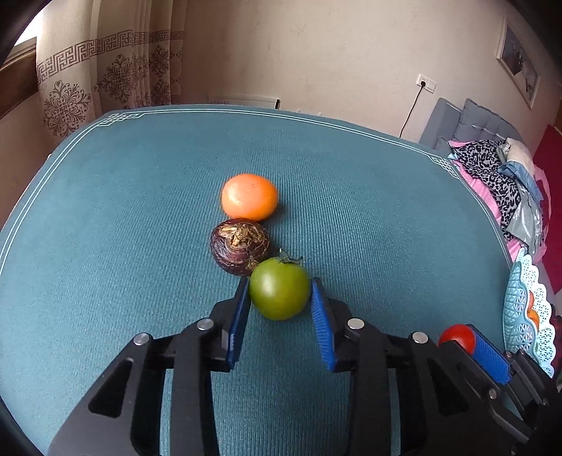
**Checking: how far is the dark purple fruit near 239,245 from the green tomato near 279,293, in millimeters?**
~42 millimeters.

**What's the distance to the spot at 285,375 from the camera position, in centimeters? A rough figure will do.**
~11 centimeters.

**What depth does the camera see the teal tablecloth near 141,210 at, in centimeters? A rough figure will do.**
~15 centimeters.

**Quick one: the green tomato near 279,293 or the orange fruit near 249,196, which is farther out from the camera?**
The orange fruit.

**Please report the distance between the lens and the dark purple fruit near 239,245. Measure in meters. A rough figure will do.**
~0.13 meters.

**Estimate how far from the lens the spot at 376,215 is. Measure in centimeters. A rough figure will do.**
~20 centimeters.

